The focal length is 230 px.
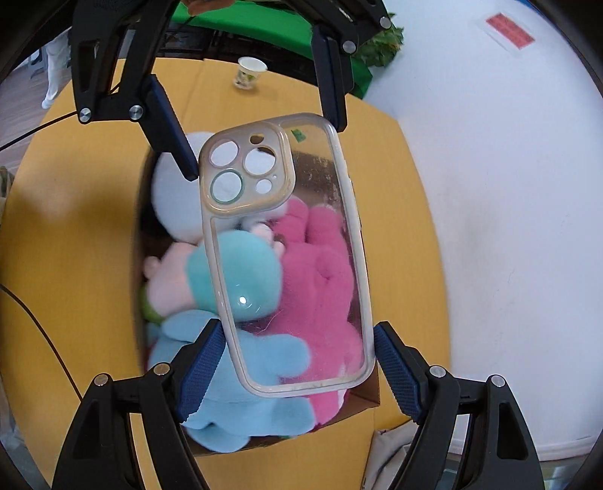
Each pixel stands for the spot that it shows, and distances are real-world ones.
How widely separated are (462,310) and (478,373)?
22.8cm

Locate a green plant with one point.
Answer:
[380, 45]

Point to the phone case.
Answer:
(290, 264)

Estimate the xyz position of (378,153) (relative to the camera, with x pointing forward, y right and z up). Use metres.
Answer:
(0.572, 0.217, 0.290)

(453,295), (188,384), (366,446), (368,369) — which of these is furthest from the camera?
(453,295)

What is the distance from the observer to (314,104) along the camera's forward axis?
503 millimetres

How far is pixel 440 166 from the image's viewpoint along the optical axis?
1.798ft

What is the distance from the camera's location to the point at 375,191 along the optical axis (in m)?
0.516

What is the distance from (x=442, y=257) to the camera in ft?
1.988

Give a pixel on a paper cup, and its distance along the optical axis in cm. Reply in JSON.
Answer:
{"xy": [250, 73], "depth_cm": 37.2}

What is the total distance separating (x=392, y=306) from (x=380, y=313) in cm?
4.3

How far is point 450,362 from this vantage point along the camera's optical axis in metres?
0.542

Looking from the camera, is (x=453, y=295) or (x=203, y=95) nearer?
(x=203, y=95)

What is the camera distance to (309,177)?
0.109 meters

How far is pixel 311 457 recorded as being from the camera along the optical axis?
28.5cm

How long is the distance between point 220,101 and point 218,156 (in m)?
0.393

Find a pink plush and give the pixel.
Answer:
[320,301]

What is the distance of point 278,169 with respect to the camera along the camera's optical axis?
0.334 feet

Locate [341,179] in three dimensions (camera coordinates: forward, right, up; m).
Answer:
(0.106, 0.020, 0.038)

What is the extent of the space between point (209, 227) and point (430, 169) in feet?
2.286

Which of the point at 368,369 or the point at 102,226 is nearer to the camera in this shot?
the point at 368,369
